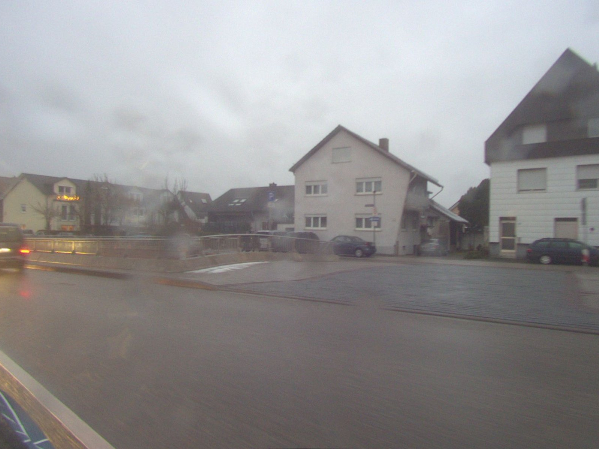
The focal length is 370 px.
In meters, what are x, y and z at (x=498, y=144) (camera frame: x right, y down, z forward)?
(13.24, -5.15, 24.54)

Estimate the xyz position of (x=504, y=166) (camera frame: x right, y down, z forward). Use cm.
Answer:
(1362, -372, 2449)

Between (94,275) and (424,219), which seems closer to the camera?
(94,275)

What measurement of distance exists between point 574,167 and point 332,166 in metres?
16.5

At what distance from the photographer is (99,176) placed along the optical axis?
2076 inches

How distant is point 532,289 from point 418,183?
26949 mm

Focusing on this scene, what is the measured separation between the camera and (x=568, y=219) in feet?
74.1

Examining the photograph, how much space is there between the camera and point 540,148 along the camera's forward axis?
23.2 meters

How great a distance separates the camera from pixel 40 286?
34.2ft

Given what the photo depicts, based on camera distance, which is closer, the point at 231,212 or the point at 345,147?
the point at 345,147

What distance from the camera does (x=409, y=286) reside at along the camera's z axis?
8.43m

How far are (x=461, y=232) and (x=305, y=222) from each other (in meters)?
24.8

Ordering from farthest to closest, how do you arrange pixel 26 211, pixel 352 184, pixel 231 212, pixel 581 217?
1. pixel 26 211
2. pixel 231 212
3. pixel 352 184
4. pixel 581 217

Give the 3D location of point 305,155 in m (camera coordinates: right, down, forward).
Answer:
(0.55, -5.75, 31.79)

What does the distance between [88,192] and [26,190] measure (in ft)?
35.3

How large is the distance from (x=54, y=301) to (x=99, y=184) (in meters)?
50.4

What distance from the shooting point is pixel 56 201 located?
53.5 meters

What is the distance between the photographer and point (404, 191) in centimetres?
2761

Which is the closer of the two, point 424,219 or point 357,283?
point 357,283

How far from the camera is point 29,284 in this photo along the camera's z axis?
10.8 metres

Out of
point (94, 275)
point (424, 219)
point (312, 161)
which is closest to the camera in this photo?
point (94, 275)

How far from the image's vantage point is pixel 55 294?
888cm

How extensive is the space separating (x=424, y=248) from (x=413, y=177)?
21.5 ft
